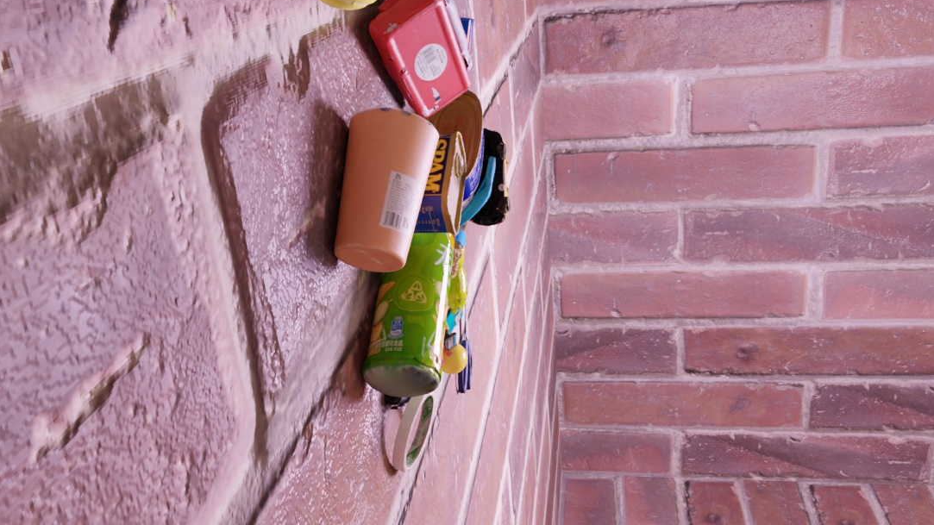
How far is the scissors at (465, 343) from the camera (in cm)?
119.5
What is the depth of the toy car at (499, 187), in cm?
124.4
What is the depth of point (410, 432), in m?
0.811
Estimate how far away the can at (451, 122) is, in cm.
97.0
